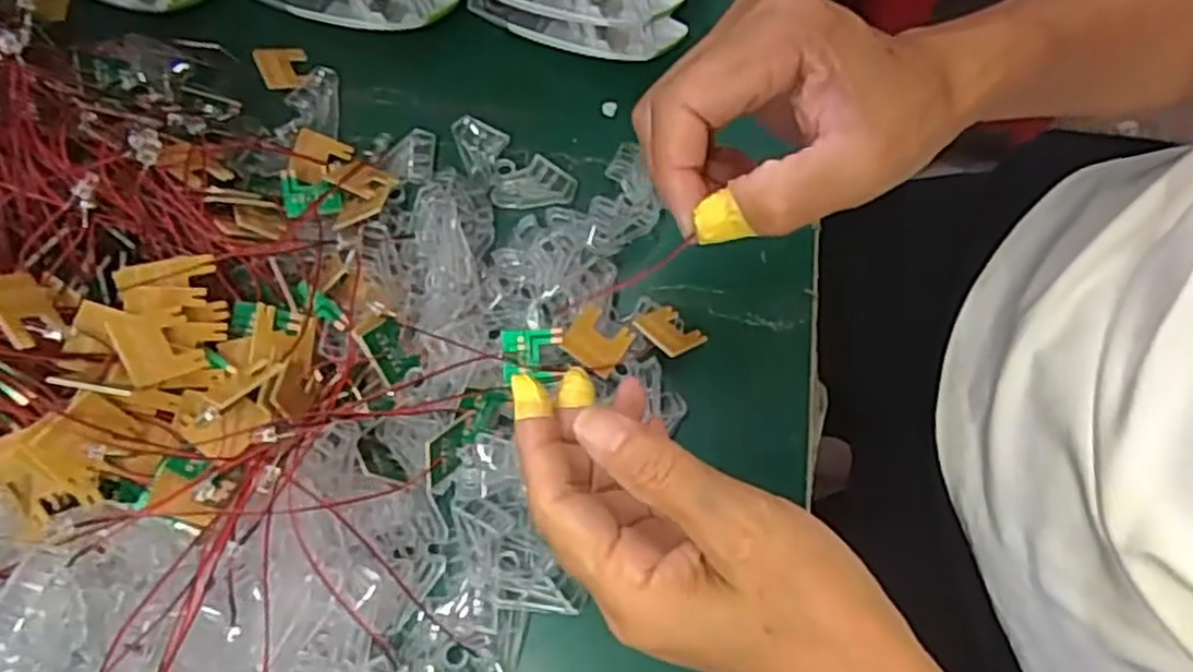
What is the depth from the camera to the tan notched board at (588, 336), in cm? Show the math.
Edges: (570, 322), (622, 359)
Actual span across the line of sight ≈ 2.7 cm
Apparent span = √((622 − 570)² + (359 − 322)²) = 64 px
Focal length ≈ 790 px
Distance from the camera = focal length × actual span / apparent span = 790 × 2.7 / 64 = 33.3 cm
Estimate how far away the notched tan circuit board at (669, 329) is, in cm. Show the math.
Edges: (645, 311), (691, 350)
Actual span across the line of sight ≈ 2.7 cm
Apparent span = √((691 − 645)² + (350 − 311)²) = 60 px
Distance from the camera = focal length × actual span / apparent span = 790 × 2.7 / 60 = 35.5 cm
